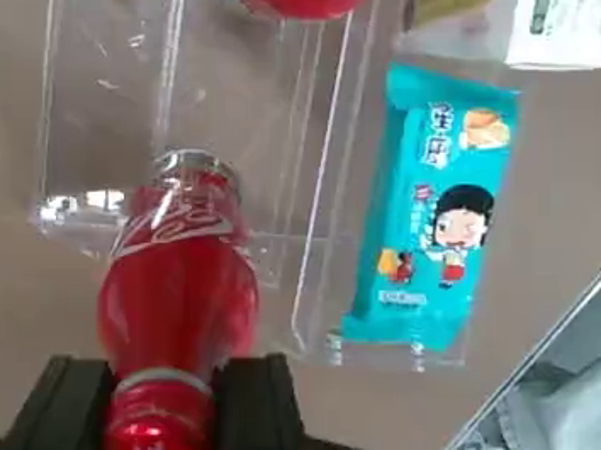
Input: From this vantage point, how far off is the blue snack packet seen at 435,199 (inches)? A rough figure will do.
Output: 11
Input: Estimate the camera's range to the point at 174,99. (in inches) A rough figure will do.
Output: 17
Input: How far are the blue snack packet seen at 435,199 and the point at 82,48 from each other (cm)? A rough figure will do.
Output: 25
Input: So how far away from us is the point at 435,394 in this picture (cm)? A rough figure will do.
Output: 54
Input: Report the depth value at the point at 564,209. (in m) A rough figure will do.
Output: 0.51
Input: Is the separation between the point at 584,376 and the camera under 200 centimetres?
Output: yes
